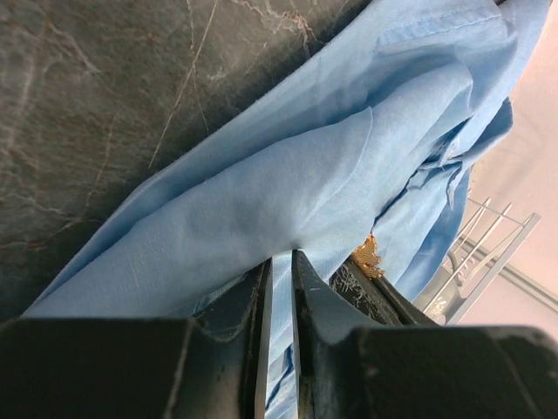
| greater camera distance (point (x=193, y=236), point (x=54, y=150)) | point (x=193, y=236) |
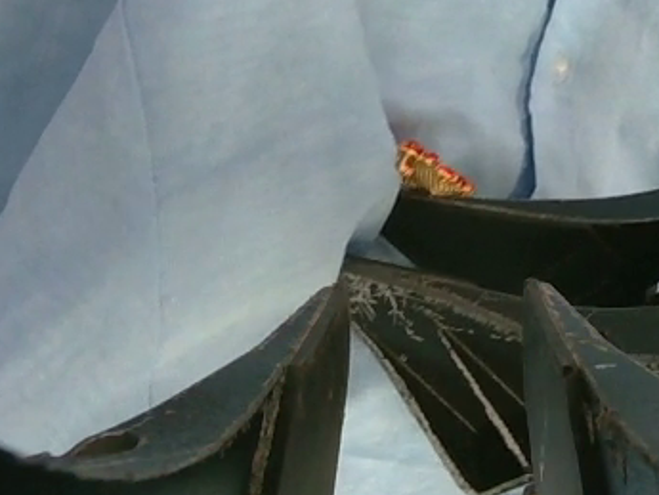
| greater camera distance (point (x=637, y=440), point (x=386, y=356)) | point (x=386, y=356) |
